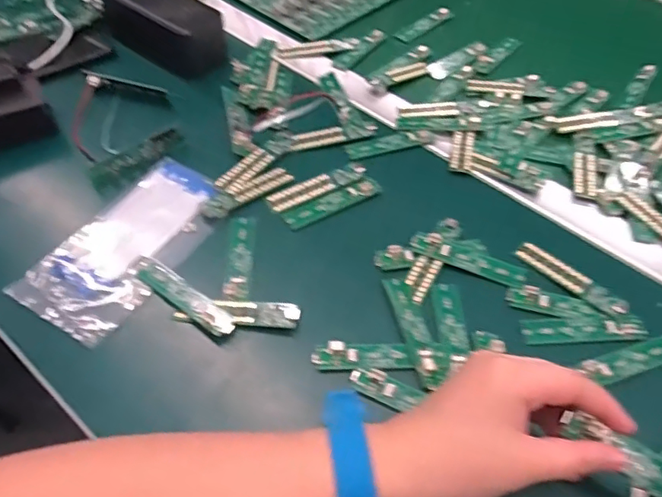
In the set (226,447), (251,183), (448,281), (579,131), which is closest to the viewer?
(226,447)

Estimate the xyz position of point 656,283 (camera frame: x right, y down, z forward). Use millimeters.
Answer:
(243, 26, 417)

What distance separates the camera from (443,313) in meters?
0.389

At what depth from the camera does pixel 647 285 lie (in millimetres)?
418

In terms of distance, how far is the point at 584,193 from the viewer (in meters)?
0.461

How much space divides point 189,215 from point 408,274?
172mm

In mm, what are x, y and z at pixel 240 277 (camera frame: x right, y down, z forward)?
(-64, 20, 397)

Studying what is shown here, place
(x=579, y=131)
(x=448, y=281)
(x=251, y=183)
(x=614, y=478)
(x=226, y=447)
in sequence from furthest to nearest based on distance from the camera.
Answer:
1. (x=579, y=131)
2. (x=251, y=183)
3. (x=448, y=281)
4. (x=614, y=478)
5. (x=226, y=447)

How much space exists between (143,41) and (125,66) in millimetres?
30

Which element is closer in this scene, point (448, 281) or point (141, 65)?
point (448, 281)

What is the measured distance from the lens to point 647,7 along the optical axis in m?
0.689

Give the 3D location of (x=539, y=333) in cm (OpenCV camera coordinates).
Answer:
(14.3, 5.8, 38.3)

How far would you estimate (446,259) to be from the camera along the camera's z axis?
16.23 inches

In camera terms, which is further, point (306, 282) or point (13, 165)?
point (13, 165)

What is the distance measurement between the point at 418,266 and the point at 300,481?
184 millimetres

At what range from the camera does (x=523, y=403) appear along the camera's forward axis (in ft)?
0.887

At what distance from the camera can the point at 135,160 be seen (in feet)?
1.489

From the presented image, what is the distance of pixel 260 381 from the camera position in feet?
1.183

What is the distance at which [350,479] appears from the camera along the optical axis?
0.897 ft

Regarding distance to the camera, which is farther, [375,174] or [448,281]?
[375,174]

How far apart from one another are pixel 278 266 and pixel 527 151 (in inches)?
9.73

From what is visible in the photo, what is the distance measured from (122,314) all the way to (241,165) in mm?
155

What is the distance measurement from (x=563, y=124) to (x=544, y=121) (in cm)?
1.8
